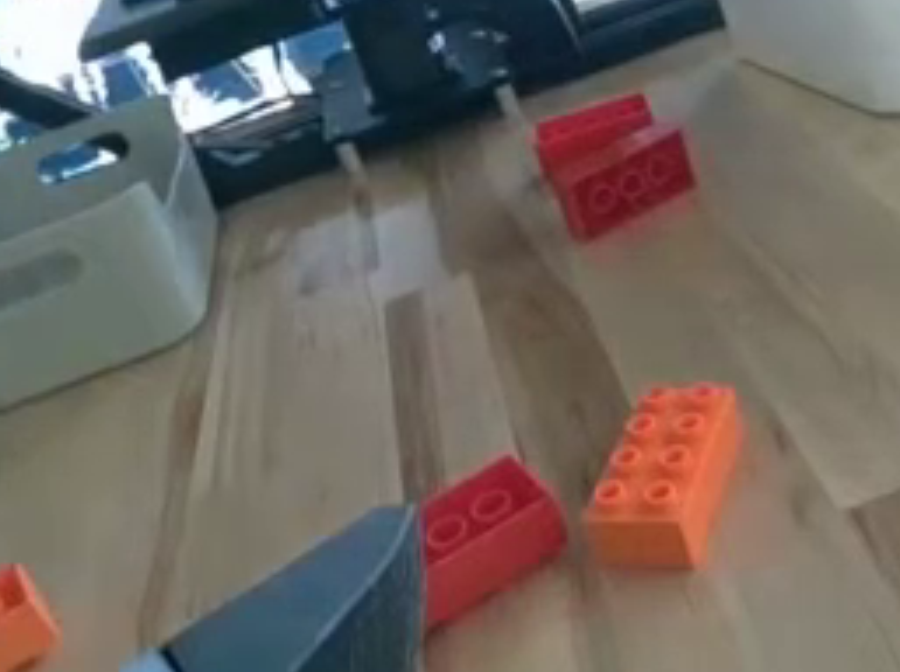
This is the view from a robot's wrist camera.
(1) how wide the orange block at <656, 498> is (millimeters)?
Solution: 36 mm
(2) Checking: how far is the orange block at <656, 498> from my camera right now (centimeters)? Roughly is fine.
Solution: 34 cm
